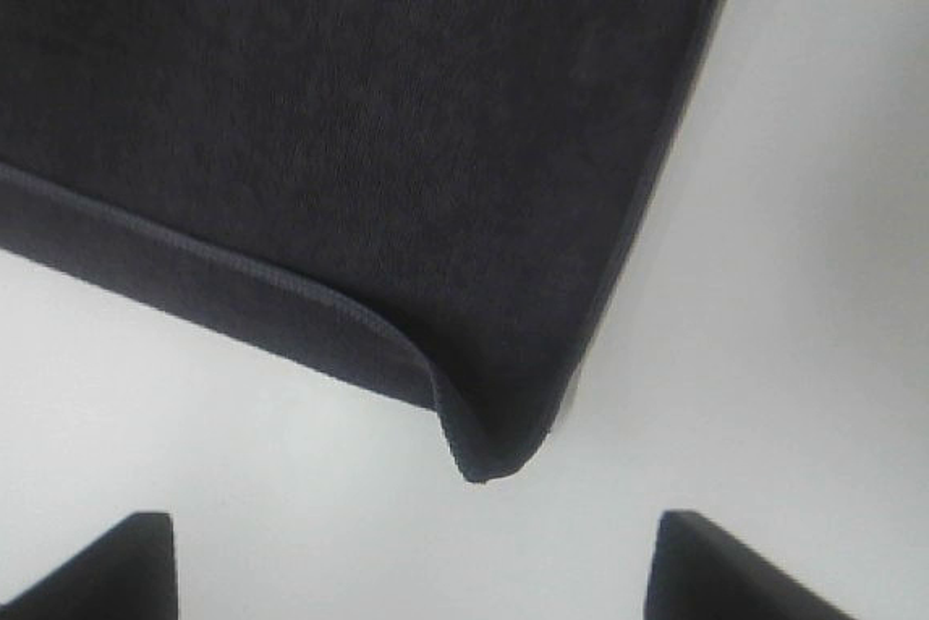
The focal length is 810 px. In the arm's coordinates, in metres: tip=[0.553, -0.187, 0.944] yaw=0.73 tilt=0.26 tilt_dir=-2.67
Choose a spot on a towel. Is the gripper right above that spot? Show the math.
Towel: at (296, 164)
Spot straight below the gripper: (533, 290)
Offset right in the image ≈ -0.097 m
Offset up in the image ≈ 0.045 m
Image right, in the arm's axes = (cos(yaw), sin(yaw)) = (cos(0.73), sin(0.73)) = (0.745, 0.667)
Image up, in the arm's axes = (-sin(yaw), cos(yaw)) = (-0.667, 0.745)
Move = offset right * image right + offset up * image up = -0.097 * (0.745, 0.667) + 0.045 * (-0.667, 0.745) = (-0.102, -0.031) m
Target = tip + move = (0.553, -0.187) + (-0.102, -0.031) = (0.451, -0.218) m
Length of the move = sqrt((-0.102)^2 + (-0.031)^2) = 0.107 m
Lined up (within 0.02 m)? 0.107 >= 0.02, so no
